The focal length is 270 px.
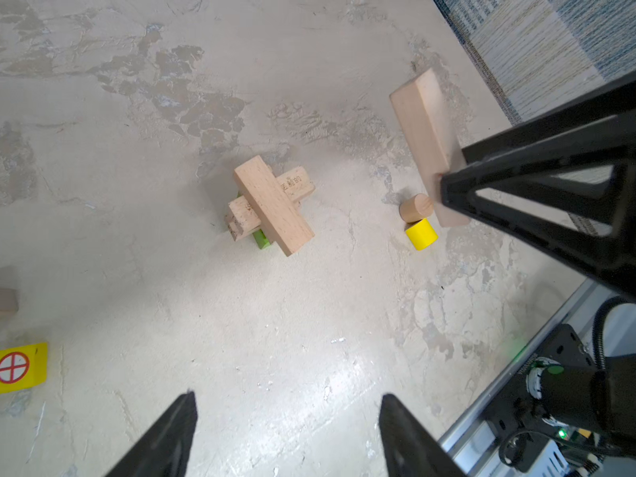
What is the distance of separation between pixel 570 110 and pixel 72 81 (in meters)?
0.413

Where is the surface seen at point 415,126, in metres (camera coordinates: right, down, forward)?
(0.047, -0.053, 0.138)

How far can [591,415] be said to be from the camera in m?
0.310

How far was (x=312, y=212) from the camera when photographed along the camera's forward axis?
330 millimetres

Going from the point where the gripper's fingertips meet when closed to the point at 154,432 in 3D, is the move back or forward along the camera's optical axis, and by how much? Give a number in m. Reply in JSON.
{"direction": "back", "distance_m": 0.028}

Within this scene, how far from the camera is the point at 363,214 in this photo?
356 mm

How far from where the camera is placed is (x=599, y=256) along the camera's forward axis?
116 millimetres

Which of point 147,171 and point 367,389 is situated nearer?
point 147,171

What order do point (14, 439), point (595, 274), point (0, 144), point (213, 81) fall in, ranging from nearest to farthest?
point (595, 274)
point (14, 439)
point (0, 144)
point (213, 81)

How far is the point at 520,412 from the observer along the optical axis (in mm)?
357

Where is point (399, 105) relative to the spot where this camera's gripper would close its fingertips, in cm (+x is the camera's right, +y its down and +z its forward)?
(5.1, -10.9, 4.0)

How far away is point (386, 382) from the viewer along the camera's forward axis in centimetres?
31.5

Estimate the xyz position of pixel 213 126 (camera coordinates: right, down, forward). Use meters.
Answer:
(-0.127, -0.127, 0.307)

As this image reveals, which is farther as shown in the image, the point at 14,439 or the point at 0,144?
the point at 0,144

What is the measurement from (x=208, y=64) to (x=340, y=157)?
0.204 meters

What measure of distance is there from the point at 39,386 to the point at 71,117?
9.54 inches

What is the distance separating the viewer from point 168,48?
0.308 m

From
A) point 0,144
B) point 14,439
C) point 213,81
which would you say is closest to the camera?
point 14,439

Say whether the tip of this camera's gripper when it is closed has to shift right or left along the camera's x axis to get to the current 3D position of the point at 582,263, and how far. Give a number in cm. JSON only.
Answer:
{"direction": "right", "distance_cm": 11.5}

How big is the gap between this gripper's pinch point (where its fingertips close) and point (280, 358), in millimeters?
197

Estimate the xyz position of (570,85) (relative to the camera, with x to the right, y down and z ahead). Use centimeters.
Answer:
(41.3, -23.7, 48.4)

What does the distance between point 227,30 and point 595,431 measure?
60.6 cm

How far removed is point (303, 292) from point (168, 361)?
0.482ft

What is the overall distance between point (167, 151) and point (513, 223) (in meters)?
0.308

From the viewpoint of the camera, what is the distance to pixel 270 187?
8.15 inches

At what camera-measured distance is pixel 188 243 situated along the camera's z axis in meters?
0.267

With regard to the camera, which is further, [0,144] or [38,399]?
[0,144]
